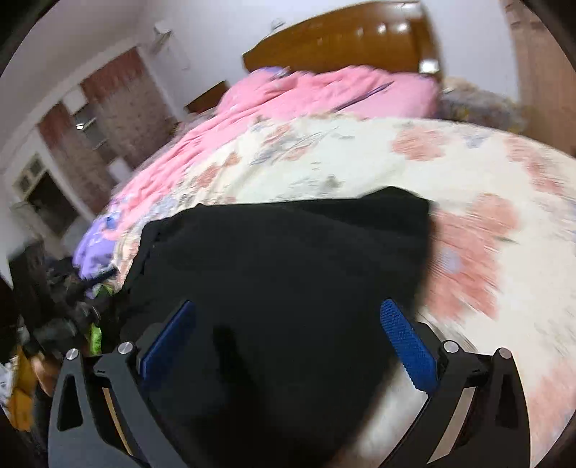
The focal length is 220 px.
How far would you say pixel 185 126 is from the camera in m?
3.001

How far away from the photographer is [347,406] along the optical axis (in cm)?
9.5

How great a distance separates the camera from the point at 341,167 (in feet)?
0.974

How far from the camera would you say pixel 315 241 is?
0.153 meters

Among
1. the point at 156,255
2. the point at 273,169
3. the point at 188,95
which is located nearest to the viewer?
the point at 156,255

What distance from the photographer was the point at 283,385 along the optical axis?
0.352 feet

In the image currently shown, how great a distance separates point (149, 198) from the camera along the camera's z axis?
27.79 inches

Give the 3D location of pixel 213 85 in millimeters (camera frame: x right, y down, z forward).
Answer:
(-1082, -2144, 2455)

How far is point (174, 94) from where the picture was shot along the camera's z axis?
10.075 ft

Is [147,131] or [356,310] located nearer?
[356,310]

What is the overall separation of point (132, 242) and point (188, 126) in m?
3.233

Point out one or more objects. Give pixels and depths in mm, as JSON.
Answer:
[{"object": "pants", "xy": [281, 252], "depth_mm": 155}]

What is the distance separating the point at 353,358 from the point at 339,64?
1799 mm

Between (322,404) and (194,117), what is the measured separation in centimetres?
399.1

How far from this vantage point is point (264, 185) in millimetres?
344

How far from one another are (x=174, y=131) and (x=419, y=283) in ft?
14.756

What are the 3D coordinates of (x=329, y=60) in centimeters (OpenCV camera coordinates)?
(30.2, -134.7, 126.9)

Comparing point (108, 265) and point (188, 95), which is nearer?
point (108, 265)
